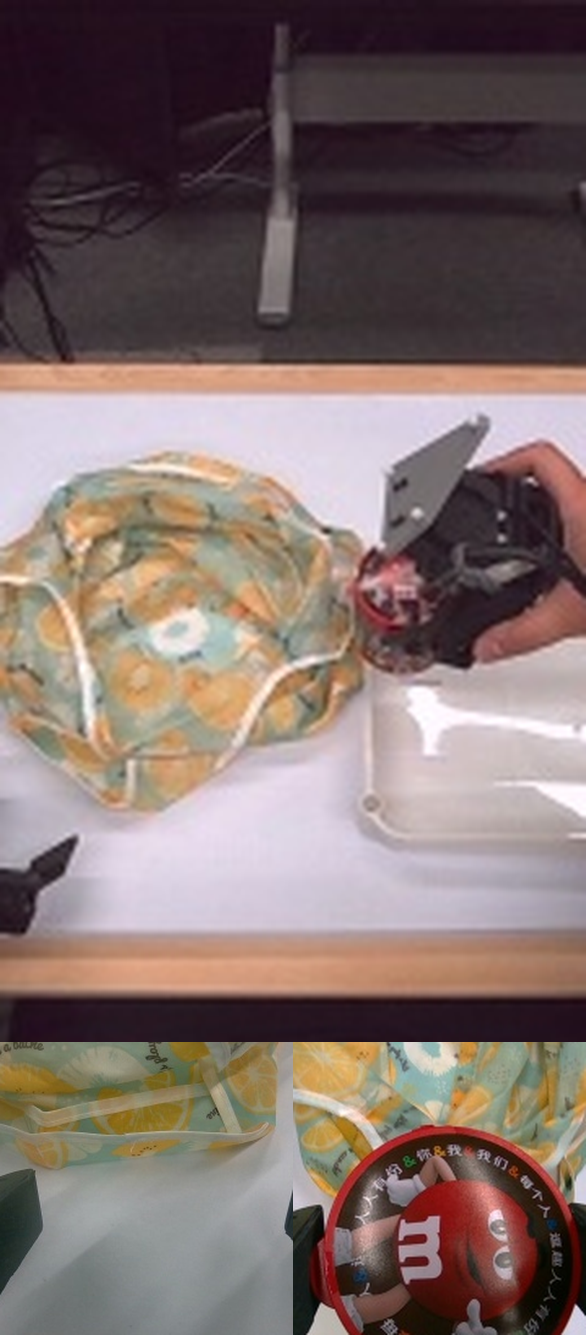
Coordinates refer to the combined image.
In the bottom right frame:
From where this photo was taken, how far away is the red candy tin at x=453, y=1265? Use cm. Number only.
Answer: 8.3
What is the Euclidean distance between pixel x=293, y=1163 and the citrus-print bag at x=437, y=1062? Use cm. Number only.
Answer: 13.3
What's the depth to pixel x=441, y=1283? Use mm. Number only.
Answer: 82
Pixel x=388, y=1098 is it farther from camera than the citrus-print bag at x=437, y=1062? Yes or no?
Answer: no
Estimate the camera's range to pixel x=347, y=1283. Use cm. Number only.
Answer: 8.0
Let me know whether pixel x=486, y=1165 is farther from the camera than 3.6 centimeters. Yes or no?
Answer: yes
